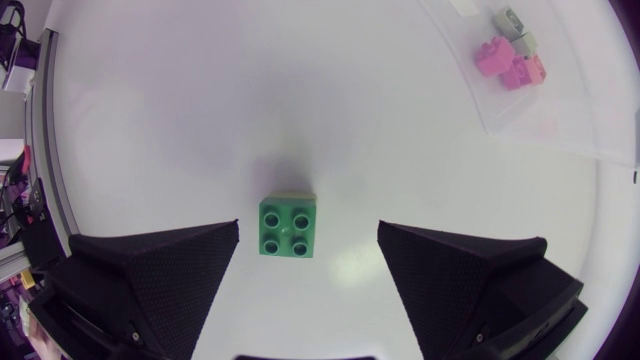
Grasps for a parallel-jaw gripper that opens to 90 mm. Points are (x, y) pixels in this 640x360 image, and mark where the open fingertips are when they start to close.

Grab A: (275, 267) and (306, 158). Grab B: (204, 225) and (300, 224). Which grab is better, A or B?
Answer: A

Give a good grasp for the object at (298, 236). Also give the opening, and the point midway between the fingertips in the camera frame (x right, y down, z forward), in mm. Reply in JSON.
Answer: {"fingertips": [[251, 215], [330, 219]], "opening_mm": 53, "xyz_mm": [-13, 33, 148]}

